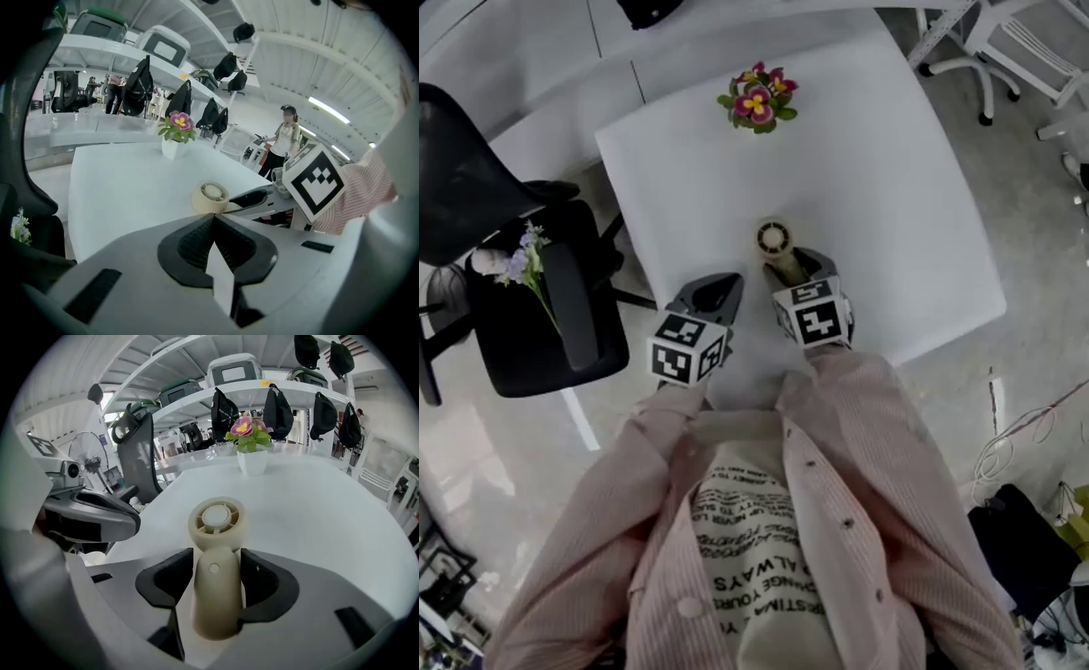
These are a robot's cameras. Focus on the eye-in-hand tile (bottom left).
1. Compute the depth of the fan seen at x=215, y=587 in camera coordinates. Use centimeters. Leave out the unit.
6.9
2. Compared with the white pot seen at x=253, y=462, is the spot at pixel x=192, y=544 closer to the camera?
Yes
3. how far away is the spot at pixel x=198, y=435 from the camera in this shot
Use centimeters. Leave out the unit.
134.7
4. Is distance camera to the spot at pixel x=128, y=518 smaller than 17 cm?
Yes
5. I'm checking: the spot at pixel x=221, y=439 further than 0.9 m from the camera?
No
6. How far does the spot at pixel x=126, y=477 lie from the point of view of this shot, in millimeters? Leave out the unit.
606
